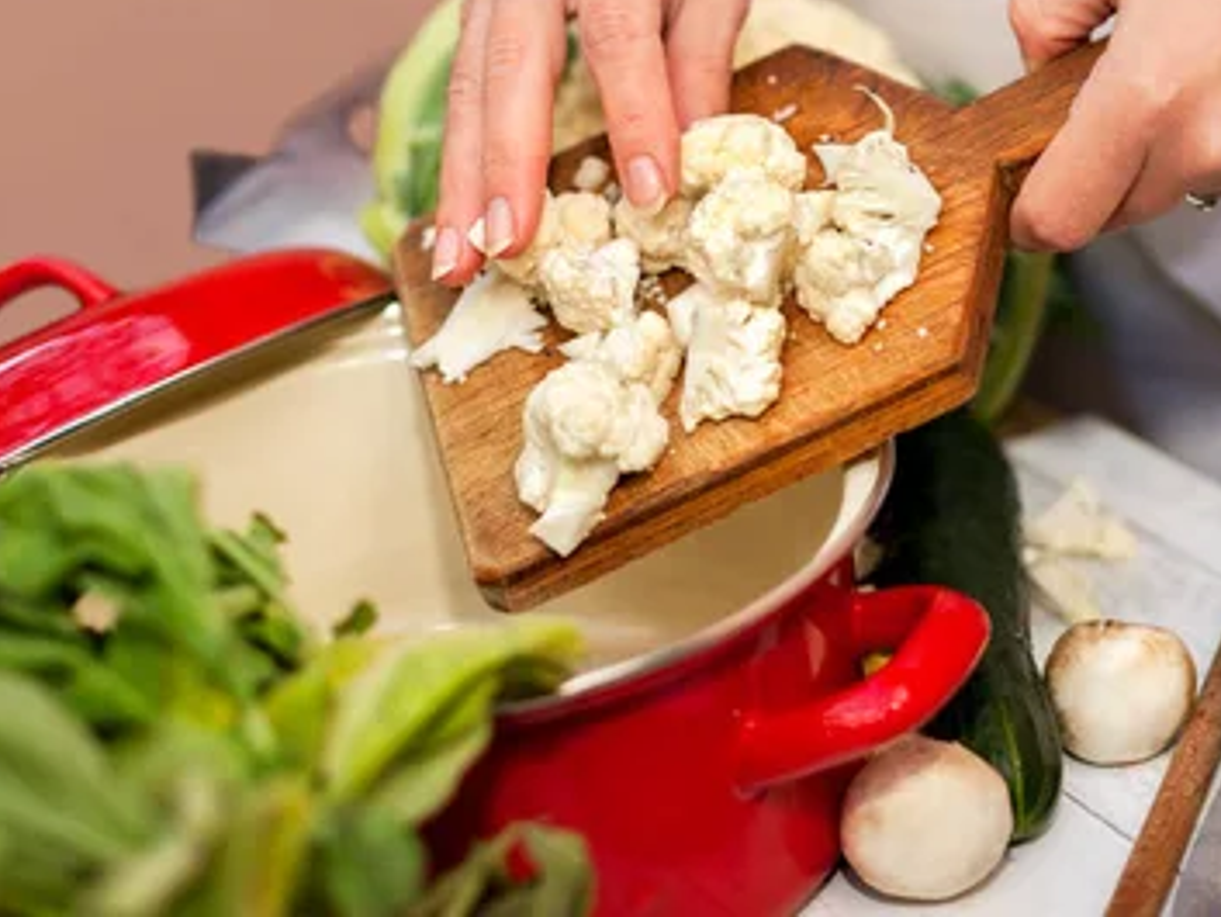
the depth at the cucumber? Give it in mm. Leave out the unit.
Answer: 843
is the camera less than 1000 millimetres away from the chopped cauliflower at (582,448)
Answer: yes
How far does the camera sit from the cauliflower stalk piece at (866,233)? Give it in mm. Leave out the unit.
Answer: 796
